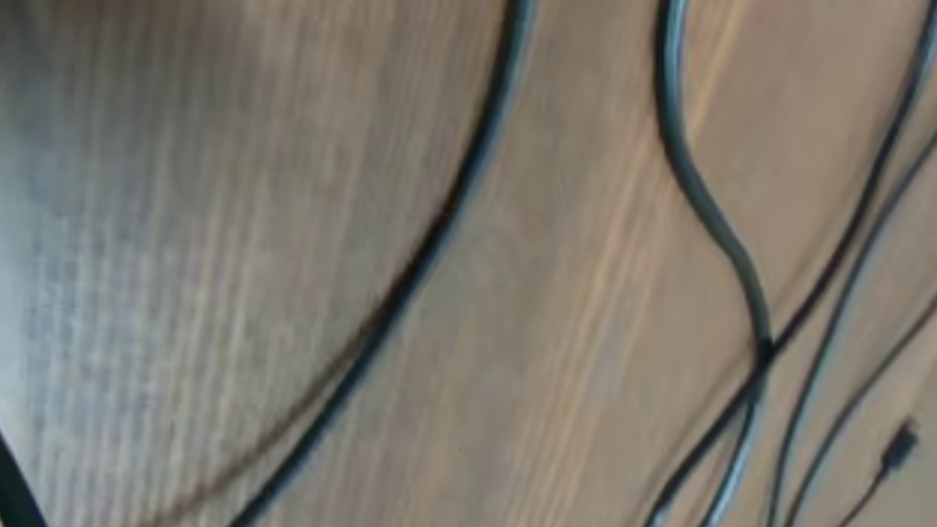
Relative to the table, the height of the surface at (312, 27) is 0 millimetres.
